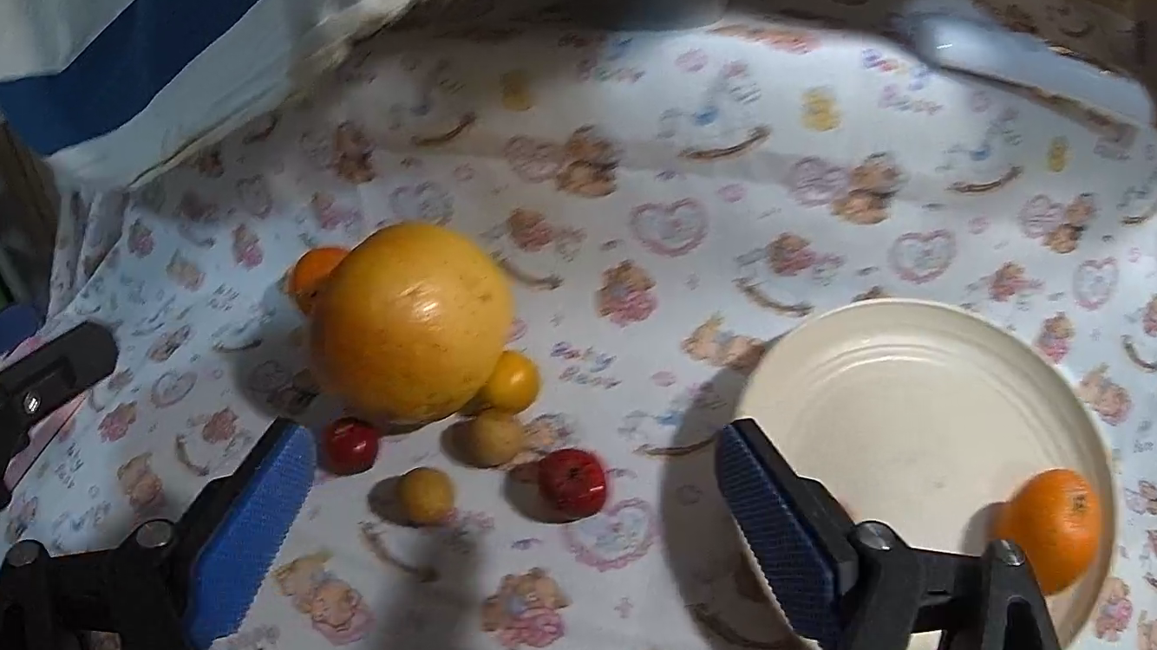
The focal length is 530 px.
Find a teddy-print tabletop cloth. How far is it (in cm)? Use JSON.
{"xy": [671, 196], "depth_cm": 24.0}
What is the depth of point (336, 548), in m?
0.19
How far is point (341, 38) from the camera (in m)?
0.13
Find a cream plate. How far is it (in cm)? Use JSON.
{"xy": [922, 415], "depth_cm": 18.3}
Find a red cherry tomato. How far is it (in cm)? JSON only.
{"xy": [570, 474], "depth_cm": 18.6}
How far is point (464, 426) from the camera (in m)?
0.24
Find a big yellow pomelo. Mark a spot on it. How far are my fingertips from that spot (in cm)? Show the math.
Where the fingertips would meet: pixel (519, 420), depth ≈ 12.9 cm
Big yellow pomelo: pixel (411, 317), depth ≈ 19.0 cm
Ahead = object depth − fingertip depth = 19.0 − 12.9 = 6.1 cm
Right of the fingertips ≈ -3.8 cm
Down from the fingertips ≈ -2.1 cm
Distance = √(ahead² + right² + down²) = √(6.1² + (-3.8)² + (-2.1)²) = 7.5 cm
